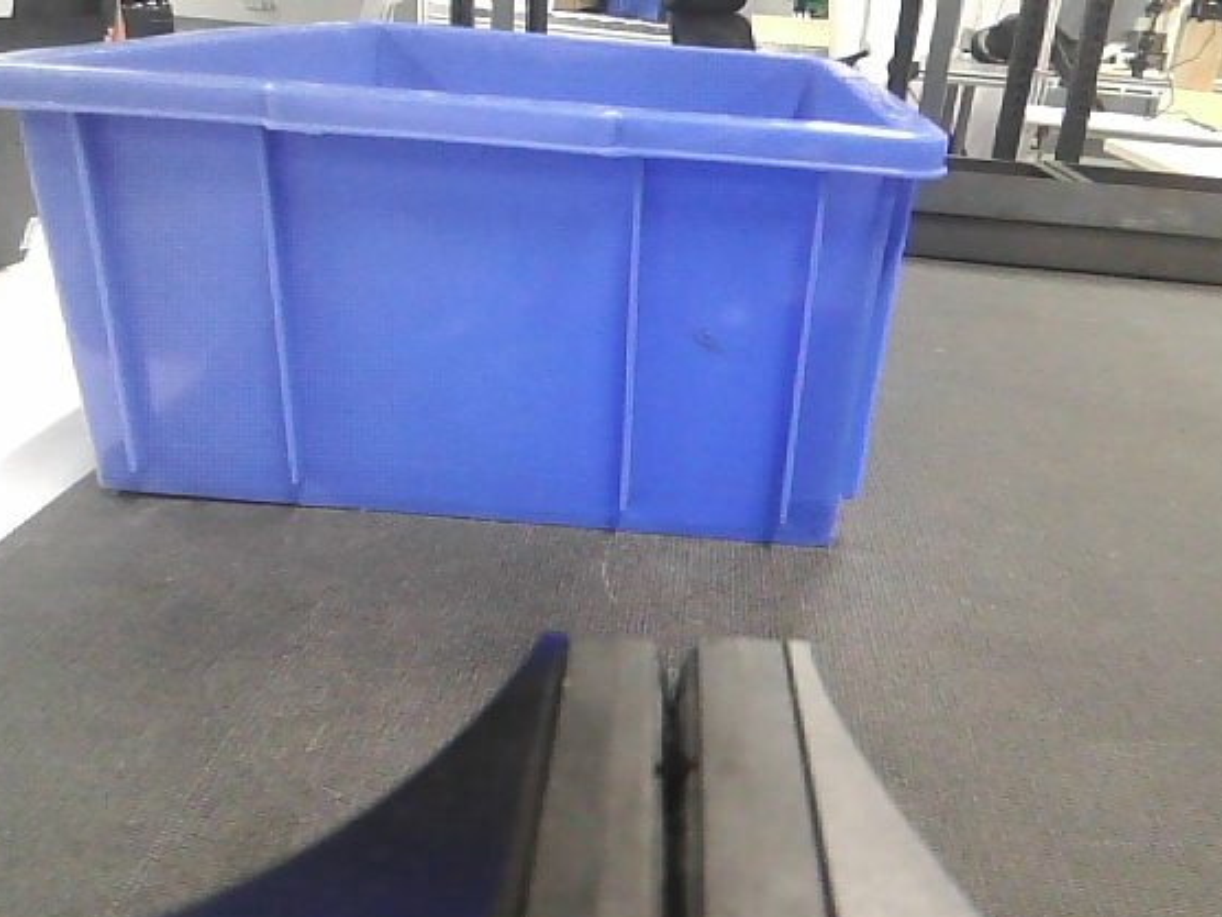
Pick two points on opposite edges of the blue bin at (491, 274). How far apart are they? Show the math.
Actual size ≈ 32.1 cm
Edges: (46, 240), (890, 306)
Size in pixels = √((890 - 46)² + (306 - 240)²) = 847 px
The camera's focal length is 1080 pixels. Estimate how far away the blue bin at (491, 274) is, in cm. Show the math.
Depth = focal length · actual size / size in pixels = 1080 · 32.1 / 847 = 40.9 cm
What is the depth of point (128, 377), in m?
0.429
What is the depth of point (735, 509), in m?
0.457
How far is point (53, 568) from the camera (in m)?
0.404
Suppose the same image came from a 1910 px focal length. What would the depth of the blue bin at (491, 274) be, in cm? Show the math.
Depth = focal length · actual size / size in pixels = 1910 · 32.1 / 847 = 72.4 cm
